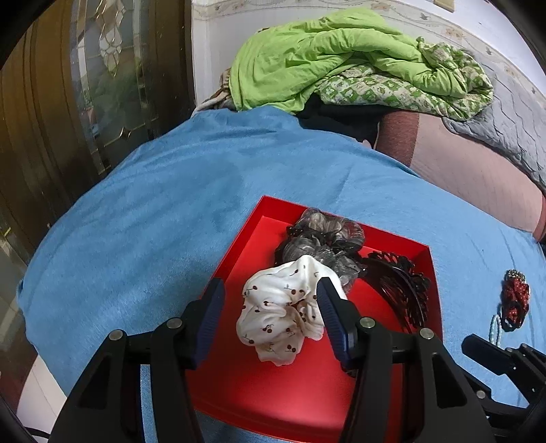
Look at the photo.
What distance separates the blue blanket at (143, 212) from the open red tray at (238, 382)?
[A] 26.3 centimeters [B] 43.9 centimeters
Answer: A
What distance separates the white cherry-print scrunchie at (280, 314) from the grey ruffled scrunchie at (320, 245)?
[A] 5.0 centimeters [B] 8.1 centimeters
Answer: B
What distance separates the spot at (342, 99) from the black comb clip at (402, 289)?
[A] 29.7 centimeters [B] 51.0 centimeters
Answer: B
